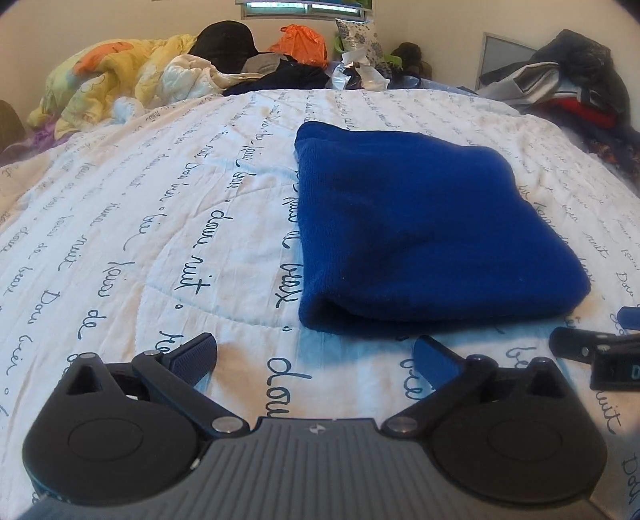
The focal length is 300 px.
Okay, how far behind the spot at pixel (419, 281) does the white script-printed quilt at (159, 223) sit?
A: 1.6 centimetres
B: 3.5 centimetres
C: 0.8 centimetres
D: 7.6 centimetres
D
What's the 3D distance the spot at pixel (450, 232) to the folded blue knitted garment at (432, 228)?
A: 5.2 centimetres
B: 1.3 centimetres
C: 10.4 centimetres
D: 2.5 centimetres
B
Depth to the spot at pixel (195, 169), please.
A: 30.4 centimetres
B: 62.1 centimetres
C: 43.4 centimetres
A
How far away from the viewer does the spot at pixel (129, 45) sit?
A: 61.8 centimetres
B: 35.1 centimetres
A
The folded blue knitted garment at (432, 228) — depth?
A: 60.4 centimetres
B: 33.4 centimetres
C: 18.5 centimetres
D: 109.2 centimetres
C
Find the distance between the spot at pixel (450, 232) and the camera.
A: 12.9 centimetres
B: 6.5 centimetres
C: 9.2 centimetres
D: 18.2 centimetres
D
